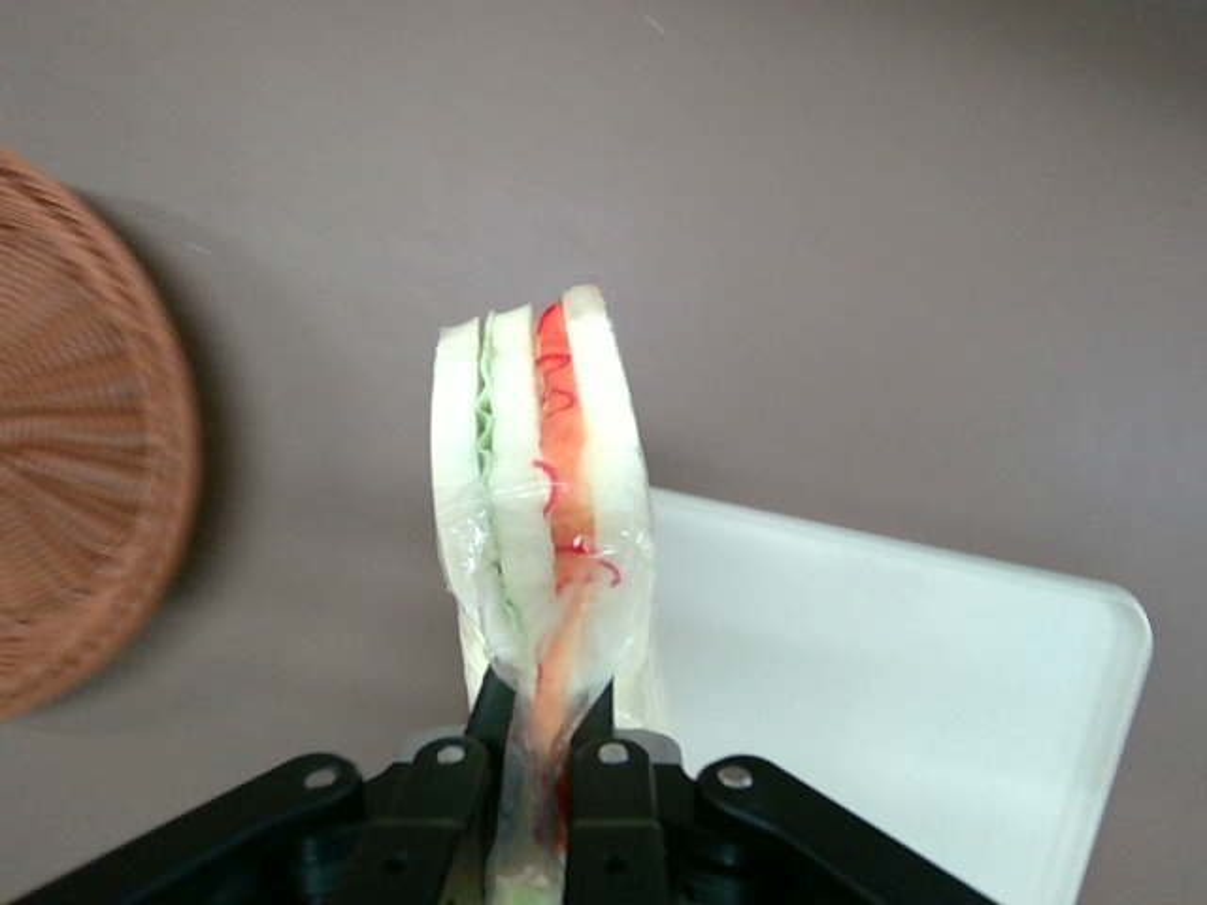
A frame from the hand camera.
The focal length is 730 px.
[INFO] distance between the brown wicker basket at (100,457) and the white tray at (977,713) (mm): 519
